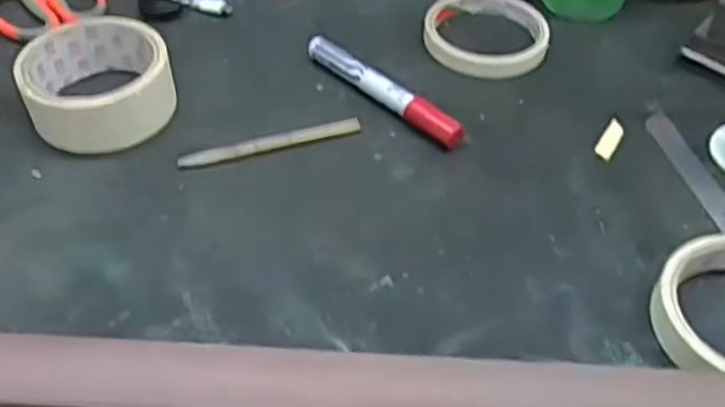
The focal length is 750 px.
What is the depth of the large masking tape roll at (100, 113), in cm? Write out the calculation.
Edge pixels: (15, 84), (174, 84)
Real size parallel to the image plane ≈ 10.1 cm
Size in pixels = 174 - 15 = 159 px
Distance = focal length × real size / size in pixels = 750 × 10.1 / 159 = 47.6 cm
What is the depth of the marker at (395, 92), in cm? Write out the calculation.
Edge pixels: (309, 40), (462, 141)
Real size parallel to the image plane ≈ 12.0 cm
Size in pixels = √((462 - 309)² + (141 - 40)²) = 183 px
Distance = focal length × real size / size in pixels = 750 × 12.0 / 183 = 49.2 cm
